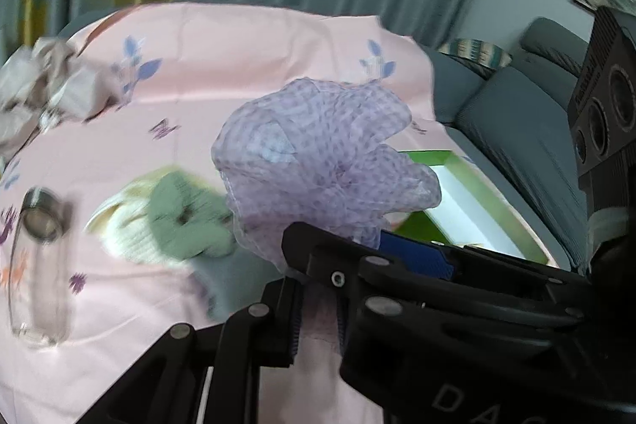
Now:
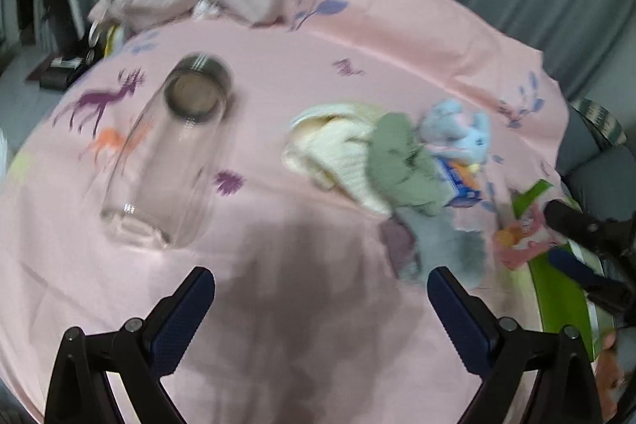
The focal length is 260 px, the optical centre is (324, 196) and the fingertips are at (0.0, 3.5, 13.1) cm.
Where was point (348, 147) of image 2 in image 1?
[131, 227]
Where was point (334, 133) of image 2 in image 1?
[113, 223]
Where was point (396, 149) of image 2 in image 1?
[161, 215]
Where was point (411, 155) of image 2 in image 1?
[182, 212]
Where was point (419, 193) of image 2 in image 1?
[192, 244]
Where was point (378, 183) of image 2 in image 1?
[163, 248]
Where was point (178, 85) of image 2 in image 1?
[29, 220]
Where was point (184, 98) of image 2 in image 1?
[38, 226]
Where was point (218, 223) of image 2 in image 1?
[79, 317]
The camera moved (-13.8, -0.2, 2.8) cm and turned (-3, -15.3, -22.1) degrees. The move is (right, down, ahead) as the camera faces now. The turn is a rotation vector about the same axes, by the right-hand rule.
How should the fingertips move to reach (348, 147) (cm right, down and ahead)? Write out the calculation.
Same point in image 1: (131, 227)
Lens distortion: too large to triangulate
Depth by eye ≈ 19.9 cm
Right of the camera = (x − centre x) × depth / focal length = (348 − 324) × 19.9 / 260 = 1.8 cm
Down from the camera = (y − centre y) × depth / focal length = (147 − 196) × 19.9 / 260 = -3.8 cm
From the fingertips = (right, down, depth) − fingertips = (1.8, -3.8, 19.9) − (0.0, 3.5, 13.1) = (1.8, -7.3, 6.8) cm
Would the fingertips close on that exact spot? no
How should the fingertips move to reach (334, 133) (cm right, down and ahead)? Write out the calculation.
Same point in image 1: (113, 223)
Lens distortion: too large to triangulate
Depth by eye ≈ 19.2 cm
Right of the camera = (x − centre x) × depth / focal length = (334 − 324) × 19.2 / 260 = 0.7 cm
Down from the camera = (y − centre y) × depth / focal length = (133 − 196) × 19.2 / 260 = -4.7 cm
From the fingertips = (right, down, depth) − fingertips = (0.7, -4.7, 19.2) − (0.0, 3.5, 13.1) = (0.7, -8.2, 6.1) cm
Would the fingertips close on that exact spot? no
